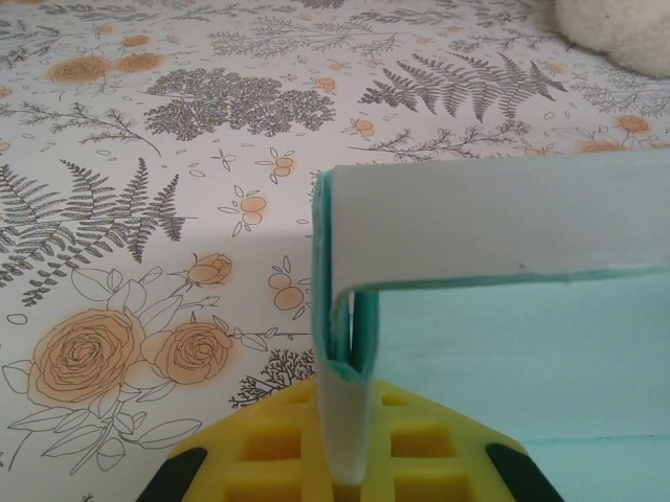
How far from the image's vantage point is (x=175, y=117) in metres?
0.26

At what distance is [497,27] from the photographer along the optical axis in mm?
370

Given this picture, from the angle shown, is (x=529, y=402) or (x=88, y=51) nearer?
(x=529, y=402)

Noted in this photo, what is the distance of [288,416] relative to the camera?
0.07m

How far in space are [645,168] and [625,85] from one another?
0.32 m

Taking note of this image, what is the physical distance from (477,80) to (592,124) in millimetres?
86

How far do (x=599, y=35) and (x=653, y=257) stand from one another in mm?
360

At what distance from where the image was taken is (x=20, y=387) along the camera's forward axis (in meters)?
0.15

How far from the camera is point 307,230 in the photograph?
201 mm

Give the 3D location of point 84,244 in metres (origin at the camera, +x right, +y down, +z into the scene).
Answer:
(-0.120, -0.003, 0.190)

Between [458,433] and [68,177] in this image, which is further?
[68,177]

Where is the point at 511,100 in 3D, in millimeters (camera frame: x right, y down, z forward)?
(122, -107, 287)

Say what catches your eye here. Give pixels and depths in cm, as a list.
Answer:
- teal paper box [503, 241]: 5.2 cm

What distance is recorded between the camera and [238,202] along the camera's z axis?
212 millimetres

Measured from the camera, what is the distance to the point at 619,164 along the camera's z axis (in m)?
0.06

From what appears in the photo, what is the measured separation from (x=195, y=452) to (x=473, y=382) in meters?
0.08

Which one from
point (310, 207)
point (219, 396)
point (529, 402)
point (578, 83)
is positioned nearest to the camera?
point (529, 402)

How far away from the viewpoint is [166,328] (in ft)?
0.54
